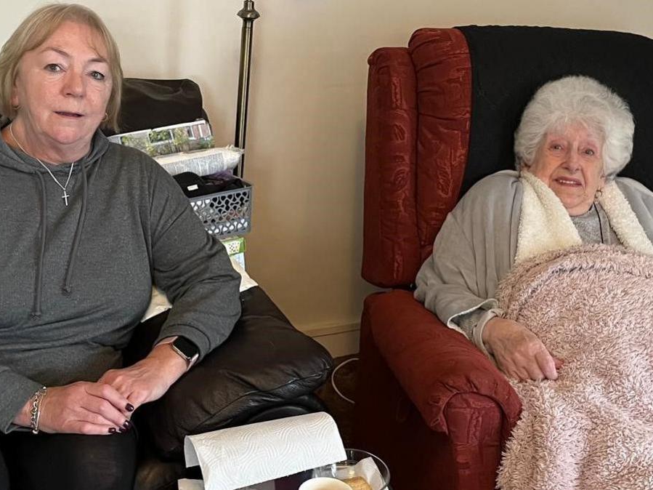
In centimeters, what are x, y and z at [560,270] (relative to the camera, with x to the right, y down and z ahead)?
(52, 6, 180)

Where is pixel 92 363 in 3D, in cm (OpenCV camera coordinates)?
(-44, 22, 152)

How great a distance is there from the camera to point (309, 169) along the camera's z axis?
96.9 inches

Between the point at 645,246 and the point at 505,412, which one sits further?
the point at 645,246

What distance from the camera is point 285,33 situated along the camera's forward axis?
228cm

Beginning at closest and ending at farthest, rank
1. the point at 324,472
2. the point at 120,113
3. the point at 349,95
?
1. the point at 324,472
2. the point at 120,113
3. the point at 349,95

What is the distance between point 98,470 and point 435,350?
0.67 meters

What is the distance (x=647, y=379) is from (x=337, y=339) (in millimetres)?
1283

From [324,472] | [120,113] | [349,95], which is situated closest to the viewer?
[324,472]

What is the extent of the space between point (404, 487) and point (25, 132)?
109 cm

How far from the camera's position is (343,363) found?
269 centimetres

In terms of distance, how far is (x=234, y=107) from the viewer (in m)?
2.29

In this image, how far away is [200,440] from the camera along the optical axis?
1295mm

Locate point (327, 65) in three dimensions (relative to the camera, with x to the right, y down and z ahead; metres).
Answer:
(0.00, -0.52, 2.37)

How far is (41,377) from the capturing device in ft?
4.79

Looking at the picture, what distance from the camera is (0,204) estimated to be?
4.68 ft

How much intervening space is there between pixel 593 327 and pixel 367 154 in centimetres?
72

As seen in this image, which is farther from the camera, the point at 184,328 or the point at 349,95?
the point at 349,95

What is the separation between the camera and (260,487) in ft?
4.18

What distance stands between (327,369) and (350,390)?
111 cm

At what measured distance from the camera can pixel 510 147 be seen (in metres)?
2.09

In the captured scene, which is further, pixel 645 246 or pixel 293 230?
pixel 293 230

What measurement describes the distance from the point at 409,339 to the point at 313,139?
924mm
